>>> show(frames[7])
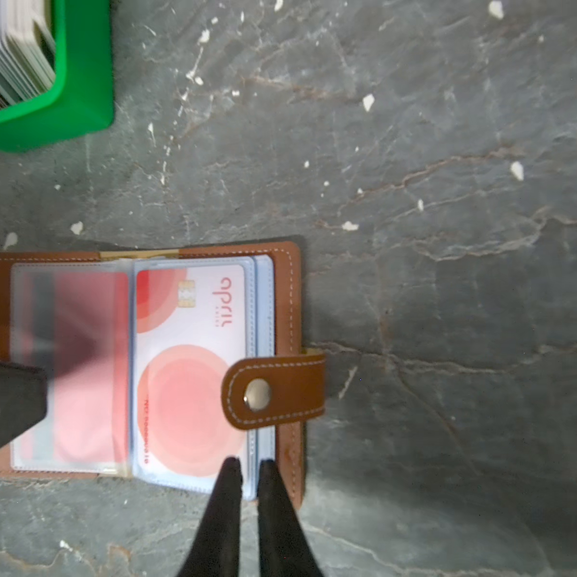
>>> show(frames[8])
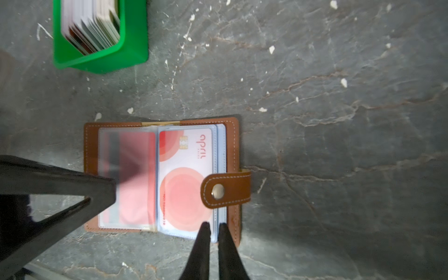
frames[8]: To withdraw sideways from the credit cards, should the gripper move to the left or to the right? right
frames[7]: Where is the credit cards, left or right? left
